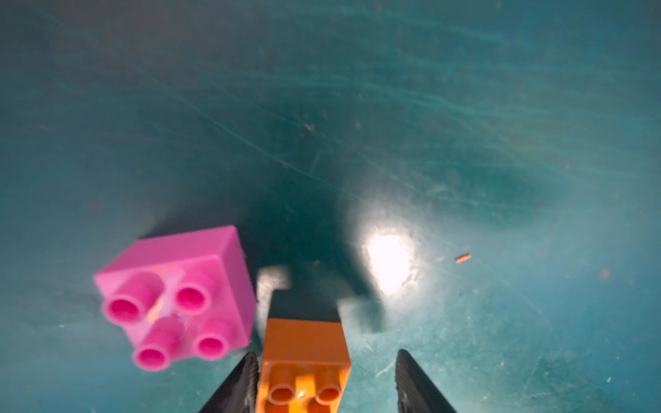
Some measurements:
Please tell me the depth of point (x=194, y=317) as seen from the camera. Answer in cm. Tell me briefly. 6.7 centimetres from the camera.
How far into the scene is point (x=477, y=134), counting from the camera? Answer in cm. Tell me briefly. Roughly 7.2 centimetres.
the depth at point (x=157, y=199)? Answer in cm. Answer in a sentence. The depth is 6.9 centimetres.
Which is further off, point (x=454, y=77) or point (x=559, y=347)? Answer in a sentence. That's point (x=559, y=347).
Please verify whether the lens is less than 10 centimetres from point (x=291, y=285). yes
